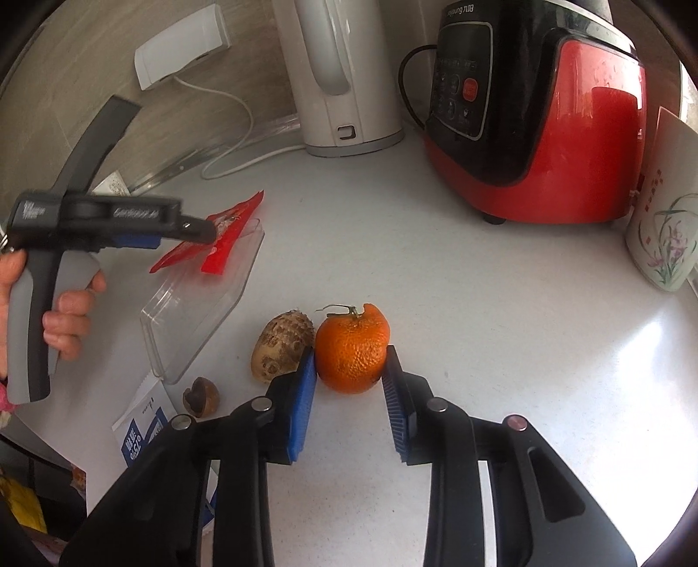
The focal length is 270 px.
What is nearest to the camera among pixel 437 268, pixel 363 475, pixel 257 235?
pixel 363 475

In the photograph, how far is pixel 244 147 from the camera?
463 mm

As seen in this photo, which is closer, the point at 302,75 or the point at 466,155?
the point at 466,155

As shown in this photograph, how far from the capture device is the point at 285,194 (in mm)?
278

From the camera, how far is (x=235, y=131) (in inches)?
17.85

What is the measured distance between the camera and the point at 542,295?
0.139 metres

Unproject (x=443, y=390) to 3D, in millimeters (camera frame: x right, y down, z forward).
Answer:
(47, 51, 119)

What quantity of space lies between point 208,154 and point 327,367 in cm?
56.3

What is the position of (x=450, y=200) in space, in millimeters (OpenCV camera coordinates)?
(91, -76, 216)

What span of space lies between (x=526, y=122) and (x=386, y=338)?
0.157 m

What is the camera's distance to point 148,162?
451 millimetres

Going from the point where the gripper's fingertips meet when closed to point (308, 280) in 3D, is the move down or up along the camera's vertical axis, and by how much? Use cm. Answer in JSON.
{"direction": "up", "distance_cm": 4.1}

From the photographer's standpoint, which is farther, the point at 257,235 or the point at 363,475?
the point at 257,235

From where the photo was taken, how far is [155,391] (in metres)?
0.140

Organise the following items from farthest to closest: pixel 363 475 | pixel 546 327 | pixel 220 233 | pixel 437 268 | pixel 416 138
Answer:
pixel 416 138 > pixel 220 233 > pixel 437 268 > pixel 546 327 > pixel 363 475

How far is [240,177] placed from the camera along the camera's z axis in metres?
0.347

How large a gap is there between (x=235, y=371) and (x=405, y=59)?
38.7cm

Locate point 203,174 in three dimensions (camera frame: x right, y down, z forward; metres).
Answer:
(-0.266, -0.208, 0.413)

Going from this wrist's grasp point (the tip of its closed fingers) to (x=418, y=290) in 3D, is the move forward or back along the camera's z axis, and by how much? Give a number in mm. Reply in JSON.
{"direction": "forward", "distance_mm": 32}

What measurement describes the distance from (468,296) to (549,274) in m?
0.067

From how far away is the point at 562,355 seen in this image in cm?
11.2

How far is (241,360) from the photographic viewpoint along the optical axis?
0.153m

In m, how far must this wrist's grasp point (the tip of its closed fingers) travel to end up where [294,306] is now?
0.061

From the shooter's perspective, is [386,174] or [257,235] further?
[386,174]

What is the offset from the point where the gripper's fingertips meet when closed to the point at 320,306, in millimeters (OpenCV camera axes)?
(-18, -24, 39)

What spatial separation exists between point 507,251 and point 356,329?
0.132m

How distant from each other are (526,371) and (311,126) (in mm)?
343
